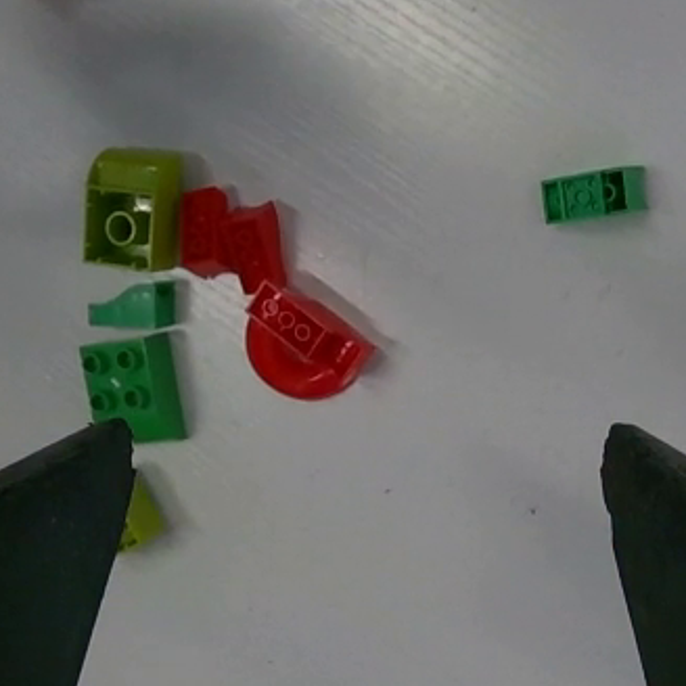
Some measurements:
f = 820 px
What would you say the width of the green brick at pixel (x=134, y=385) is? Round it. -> About 4 cm.
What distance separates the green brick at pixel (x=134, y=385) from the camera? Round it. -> About 33 cm.
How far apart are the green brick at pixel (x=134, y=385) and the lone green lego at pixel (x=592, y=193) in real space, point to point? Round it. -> About 19 cm.
